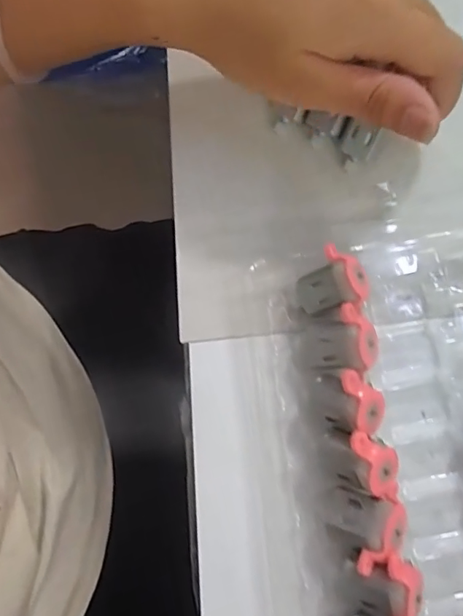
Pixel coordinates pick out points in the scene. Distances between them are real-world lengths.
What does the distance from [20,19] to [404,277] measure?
7.74 inches

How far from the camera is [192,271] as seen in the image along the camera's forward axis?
8.99 inches

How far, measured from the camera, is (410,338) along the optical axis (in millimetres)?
208

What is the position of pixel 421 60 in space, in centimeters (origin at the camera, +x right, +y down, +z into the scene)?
(7.5, -9.7, 17.3)

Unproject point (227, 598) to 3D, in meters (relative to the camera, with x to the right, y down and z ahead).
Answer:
(0.002, 0.119, 0.210)

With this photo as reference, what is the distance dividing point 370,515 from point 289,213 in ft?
0.443

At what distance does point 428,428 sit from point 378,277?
0.228 feet

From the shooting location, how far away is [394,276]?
212mm

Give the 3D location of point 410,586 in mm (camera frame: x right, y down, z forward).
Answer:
(65, 98, 170)

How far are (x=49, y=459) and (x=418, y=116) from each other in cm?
30.2

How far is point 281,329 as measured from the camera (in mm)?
219

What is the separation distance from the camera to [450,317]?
206 mm

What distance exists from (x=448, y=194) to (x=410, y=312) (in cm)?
6.0

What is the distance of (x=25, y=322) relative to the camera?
0.374 metres

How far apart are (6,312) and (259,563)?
260 millimetres

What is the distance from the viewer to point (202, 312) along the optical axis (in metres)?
0.226

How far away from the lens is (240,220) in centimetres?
23.2

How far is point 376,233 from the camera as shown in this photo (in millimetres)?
217
